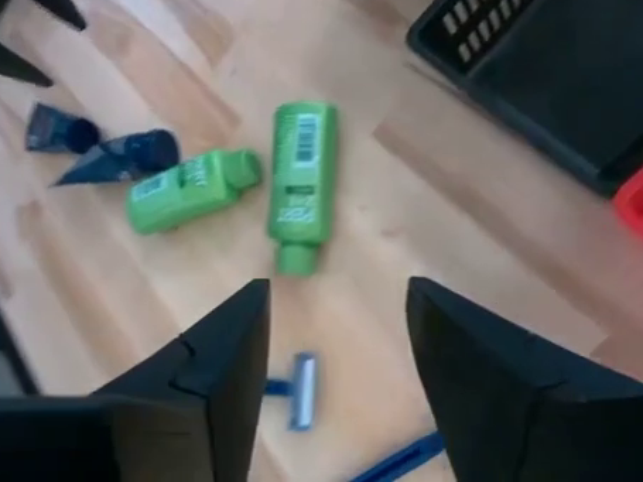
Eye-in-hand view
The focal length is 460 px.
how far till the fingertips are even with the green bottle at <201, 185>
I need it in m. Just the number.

0.181

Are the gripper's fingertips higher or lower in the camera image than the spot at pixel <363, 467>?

higher

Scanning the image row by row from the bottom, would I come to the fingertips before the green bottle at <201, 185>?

yes

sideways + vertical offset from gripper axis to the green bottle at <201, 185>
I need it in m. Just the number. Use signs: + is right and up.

[-0.075, -0.022]

